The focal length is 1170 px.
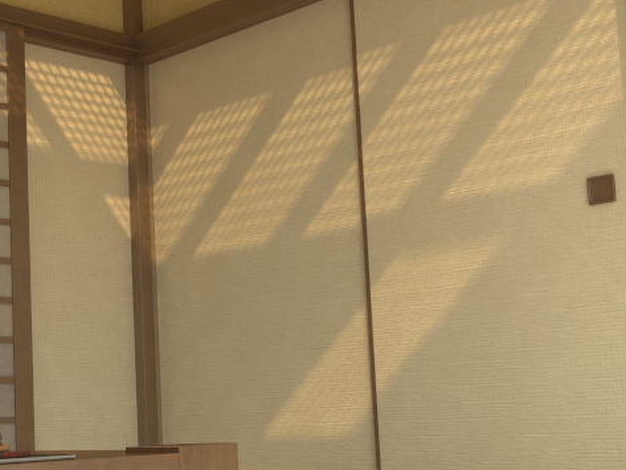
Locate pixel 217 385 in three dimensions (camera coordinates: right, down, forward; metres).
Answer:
(-0.46, 0.72, 5.60)

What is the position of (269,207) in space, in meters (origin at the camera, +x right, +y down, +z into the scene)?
(-0.20, -0.13, 5.47)

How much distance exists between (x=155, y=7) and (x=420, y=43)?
172 centimetres

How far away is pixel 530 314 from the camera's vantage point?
452 centimetres

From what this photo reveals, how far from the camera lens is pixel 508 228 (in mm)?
4609

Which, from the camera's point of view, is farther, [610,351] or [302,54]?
[302,54]

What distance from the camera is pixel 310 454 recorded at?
17.0 feet

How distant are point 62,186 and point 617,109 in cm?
264

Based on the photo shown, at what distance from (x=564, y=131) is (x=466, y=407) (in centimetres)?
111

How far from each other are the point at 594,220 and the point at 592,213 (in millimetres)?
26

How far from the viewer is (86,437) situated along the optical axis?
5.55 meters

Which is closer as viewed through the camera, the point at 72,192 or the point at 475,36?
the point at 475,36

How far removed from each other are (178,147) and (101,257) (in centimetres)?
68

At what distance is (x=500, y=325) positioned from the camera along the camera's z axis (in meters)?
4.60

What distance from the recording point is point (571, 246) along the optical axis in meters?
4.43

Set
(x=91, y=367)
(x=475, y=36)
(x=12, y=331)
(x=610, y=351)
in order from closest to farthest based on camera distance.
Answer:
(x=610, y=351) → (x=475, y=36) → (x=12, y=331) → (x=91, y=367)

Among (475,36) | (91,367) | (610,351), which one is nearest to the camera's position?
(610,351)

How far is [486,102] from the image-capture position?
186 inches

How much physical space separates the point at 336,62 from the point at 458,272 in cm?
115

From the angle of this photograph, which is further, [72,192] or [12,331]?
[72,192]

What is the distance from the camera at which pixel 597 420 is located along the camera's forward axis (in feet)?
14.1

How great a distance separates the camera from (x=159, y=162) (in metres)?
6.00

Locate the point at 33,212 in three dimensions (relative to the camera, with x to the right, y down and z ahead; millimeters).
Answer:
(-1329, -110, 5501)
